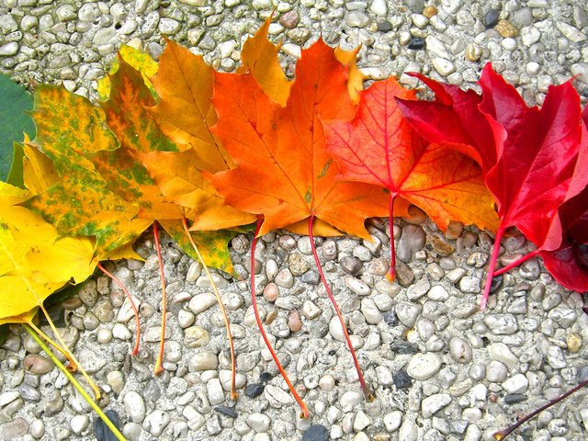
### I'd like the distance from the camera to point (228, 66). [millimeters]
652mm.

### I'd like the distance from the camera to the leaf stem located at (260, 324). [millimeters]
576mm.

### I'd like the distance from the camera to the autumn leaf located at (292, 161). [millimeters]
580mm.

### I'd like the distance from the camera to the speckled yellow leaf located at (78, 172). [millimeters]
588mm.

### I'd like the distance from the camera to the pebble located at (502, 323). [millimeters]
574mm.

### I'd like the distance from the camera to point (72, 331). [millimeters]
597mm.

